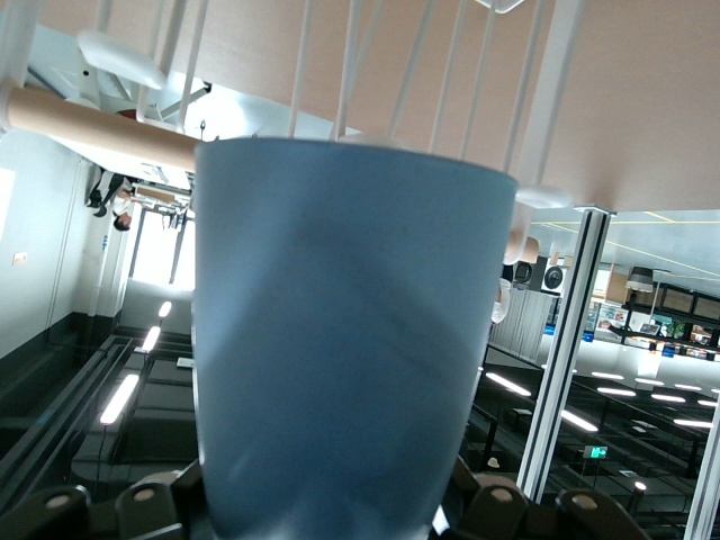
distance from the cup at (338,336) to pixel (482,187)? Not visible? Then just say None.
4.3 cm
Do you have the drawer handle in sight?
no
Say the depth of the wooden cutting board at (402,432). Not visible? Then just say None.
None
